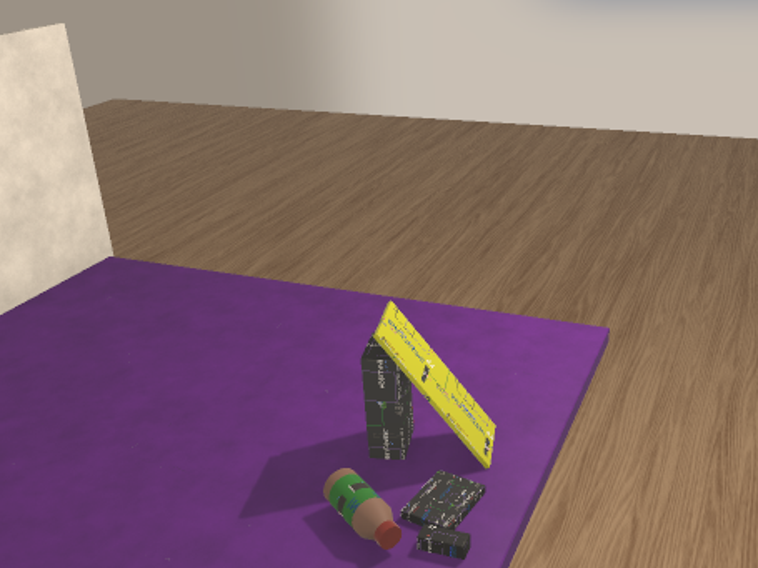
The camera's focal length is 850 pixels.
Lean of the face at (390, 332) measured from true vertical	36 deg
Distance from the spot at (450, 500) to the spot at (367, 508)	4.5 inches
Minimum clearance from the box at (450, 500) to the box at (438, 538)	0.3 inches
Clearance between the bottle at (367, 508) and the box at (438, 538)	0.7 inches
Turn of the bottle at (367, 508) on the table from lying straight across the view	59 deg
